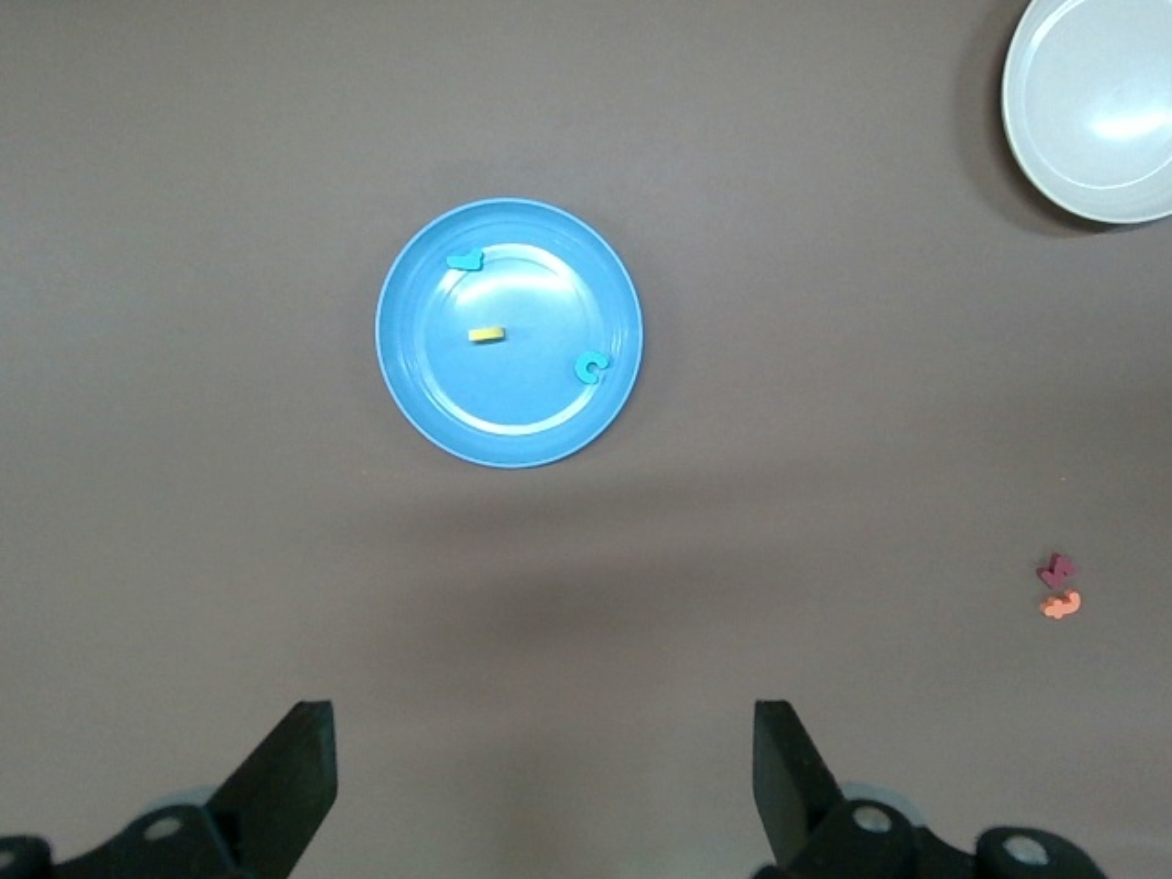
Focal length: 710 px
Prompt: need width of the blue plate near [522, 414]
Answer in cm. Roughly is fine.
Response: 20 cm wide.

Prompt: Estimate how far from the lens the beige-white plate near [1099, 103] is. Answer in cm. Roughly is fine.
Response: It's about 53 cm away.

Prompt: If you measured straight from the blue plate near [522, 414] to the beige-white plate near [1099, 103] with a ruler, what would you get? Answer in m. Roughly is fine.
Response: Straight line: 0.49 m.

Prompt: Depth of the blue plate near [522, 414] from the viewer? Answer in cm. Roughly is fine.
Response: 55 cm or so.

